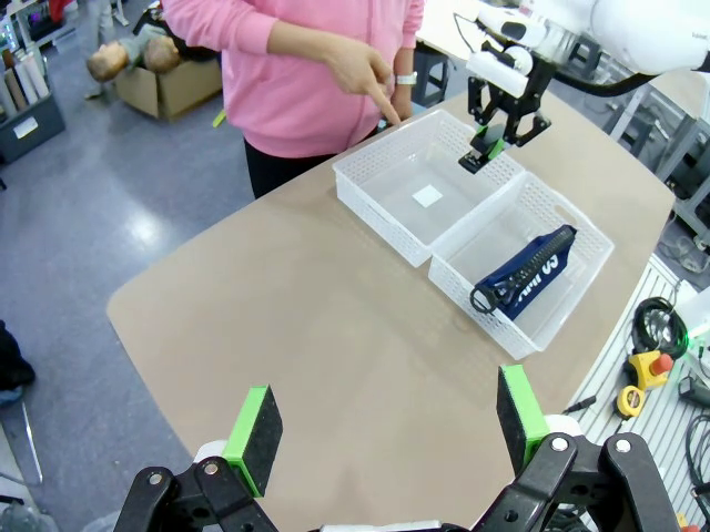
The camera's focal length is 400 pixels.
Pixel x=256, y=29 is 0.26 m above the tabletop.
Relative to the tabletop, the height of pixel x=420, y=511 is 0.00 m.
